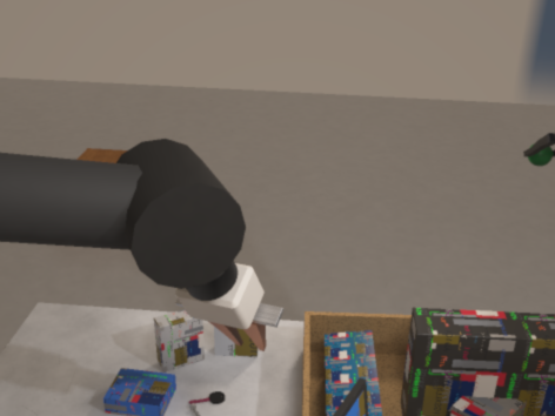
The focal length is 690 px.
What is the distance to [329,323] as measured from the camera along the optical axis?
1060mm

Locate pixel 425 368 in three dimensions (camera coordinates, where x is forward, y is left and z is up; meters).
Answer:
(0.881, -0.192, -0.208)

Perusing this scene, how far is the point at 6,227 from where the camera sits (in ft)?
1.863

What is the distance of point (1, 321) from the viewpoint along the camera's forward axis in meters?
2.678

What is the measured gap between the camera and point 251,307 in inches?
28.36

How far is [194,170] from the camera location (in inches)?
23.24

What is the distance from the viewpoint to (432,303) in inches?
110.75

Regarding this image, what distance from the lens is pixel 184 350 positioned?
1.043 m

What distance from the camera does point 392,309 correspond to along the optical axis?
2.773 meters

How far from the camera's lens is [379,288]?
9.551ft
